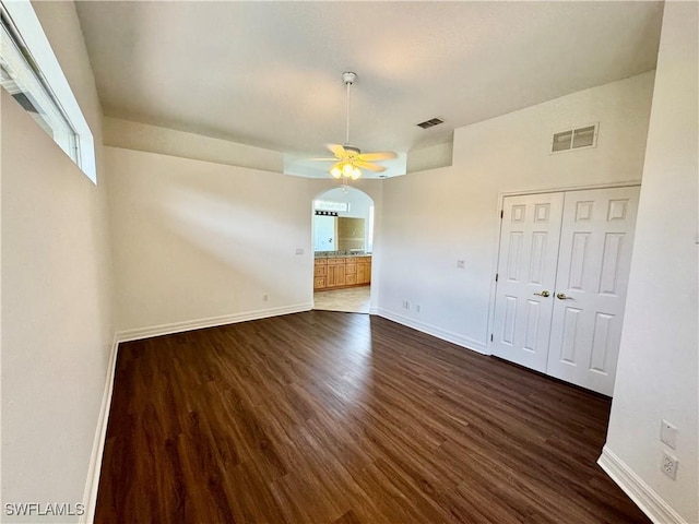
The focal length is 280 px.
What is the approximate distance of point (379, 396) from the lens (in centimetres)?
268

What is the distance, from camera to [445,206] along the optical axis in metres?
4.13

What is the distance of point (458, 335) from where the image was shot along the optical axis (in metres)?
4.04

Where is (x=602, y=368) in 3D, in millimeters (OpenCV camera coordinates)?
(2524, 1063, 2791)

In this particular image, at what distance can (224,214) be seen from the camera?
4484 mm

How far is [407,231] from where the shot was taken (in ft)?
15.5

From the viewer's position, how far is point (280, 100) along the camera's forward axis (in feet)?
10.7

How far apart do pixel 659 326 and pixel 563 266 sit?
1.47 m

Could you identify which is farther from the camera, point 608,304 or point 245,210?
point 245,210

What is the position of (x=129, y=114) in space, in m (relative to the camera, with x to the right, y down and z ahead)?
(-2.96, -1.99, 3.76)

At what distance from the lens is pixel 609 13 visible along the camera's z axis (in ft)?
6.21

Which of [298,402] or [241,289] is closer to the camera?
[298,402]

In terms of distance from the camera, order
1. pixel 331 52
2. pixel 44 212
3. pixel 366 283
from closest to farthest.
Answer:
pixel 44 212
pixel 331 52
pixel 366 283

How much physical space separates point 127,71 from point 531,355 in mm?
5291

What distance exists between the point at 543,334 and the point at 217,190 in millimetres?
4838

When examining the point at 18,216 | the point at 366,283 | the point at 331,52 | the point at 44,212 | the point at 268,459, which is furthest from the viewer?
the point at 366,283

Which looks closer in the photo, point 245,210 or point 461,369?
point 461,369

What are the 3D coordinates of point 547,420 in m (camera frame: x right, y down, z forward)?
(1.70, 1.36, 2.39)

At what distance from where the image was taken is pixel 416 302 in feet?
15.3

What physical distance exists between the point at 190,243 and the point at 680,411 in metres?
5.16

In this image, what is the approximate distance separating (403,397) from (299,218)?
144 inches

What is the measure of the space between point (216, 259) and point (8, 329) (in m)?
3.88

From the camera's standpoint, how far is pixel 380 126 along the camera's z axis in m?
3.93
